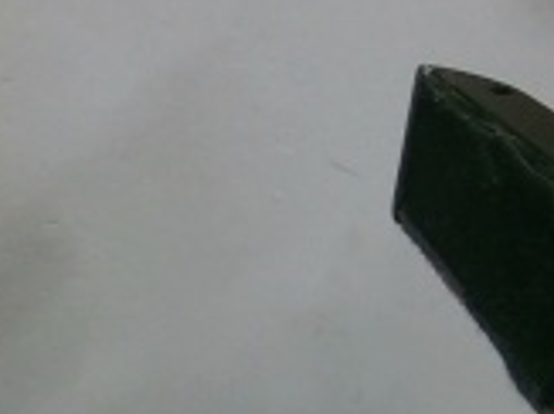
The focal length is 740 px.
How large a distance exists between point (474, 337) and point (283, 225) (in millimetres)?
46

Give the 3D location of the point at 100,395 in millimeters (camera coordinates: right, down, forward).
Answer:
(-32, 34, 134)

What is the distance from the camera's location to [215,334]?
147 mm

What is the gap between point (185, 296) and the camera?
0.147 m

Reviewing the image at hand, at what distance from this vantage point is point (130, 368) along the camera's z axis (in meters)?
0.138

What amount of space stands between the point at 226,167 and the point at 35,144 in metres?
0.041

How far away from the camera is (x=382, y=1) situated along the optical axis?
0.648ft

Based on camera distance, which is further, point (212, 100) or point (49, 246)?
point (212, 100)

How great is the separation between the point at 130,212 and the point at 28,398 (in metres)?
0.041

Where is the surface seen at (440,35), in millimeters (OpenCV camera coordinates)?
(40, -45, 201)

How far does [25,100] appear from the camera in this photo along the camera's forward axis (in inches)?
5.79

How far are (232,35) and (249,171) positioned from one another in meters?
0.035

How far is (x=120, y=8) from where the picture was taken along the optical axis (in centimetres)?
16.5

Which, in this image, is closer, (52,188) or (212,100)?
(52,188)

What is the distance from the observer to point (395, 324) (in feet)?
0.539

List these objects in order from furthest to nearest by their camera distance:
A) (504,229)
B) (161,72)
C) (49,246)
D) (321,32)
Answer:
(321,32) → (161,72) → (49,246) → (504,229)

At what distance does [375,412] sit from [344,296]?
23mm

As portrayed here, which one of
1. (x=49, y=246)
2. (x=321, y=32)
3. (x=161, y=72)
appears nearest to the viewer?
(x=49, y=246)

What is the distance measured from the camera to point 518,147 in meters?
0.092

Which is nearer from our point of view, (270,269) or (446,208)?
(446,208)

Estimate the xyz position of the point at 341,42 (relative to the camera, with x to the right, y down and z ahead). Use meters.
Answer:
(0.015, -0.041, 0.187)

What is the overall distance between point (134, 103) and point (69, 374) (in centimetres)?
5.9

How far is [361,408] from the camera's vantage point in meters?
0.155
